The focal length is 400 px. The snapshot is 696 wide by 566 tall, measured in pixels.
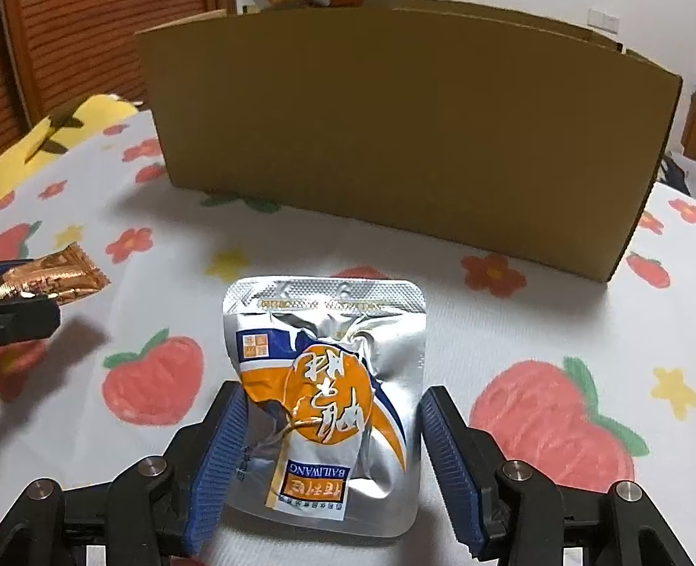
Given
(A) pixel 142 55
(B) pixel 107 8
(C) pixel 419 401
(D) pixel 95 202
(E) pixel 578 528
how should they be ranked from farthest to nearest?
1. (B) pixel 107 8
2. (D) pixel 95 202
3. (A) pixel 142 55
4. (C) pixel 419 401
5. (E) pixel 578 528

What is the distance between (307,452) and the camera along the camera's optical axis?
10.1 centimetres

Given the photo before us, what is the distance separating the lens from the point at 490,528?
62 millimetres

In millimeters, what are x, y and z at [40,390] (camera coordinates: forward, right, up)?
(139, -144, -50)

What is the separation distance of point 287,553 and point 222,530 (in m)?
0.02

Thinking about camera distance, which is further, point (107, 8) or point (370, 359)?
point (107, 8)

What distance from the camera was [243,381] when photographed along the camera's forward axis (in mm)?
111

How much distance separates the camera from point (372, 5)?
5.81 inches

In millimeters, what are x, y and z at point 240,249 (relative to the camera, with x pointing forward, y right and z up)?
(213, -60, 18)

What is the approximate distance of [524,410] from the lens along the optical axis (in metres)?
0.14

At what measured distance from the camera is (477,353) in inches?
6.30

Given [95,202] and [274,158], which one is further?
[95,202]

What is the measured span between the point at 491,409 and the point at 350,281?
0.07 m

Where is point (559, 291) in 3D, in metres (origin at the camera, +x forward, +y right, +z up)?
(0.187, 0.111, -0.004)

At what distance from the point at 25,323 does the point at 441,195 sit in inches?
7.97

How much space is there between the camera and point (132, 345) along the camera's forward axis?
16.2 centimetres

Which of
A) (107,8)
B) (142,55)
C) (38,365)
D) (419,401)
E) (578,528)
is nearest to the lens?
(578,528)

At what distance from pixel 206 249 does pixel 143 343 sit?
7.1 centimetres

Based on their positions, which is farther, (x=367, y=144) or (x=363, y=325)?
(x=367, y=144)

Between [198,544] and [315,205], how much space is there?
0.20 m

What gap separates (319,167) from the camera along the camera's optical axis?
0.21 m

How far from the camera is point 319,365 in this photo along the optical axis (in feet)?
0.37

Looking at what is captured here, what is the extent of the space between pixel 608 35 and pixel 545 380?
2088 millimetres
